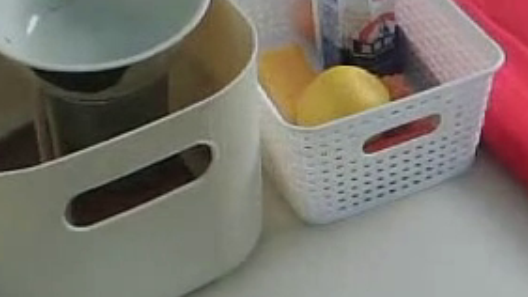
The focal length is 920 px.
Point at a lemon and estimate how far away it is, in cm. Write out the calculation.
Position in the image: (342, 91)
Opposite edges: (298, 105), (378, 79)
Size in the image = √((378 - 298)² + (105 - 79)²) = 84 px
Physical size ≈ 5.4 cm
Distance = focal length × physical size / size in the image = 920 × 5.4 / 84 = 59.1 cm
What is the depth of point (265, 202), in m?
0.593
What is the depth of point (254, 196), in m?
0.530
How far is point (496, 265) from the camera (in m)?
0.552
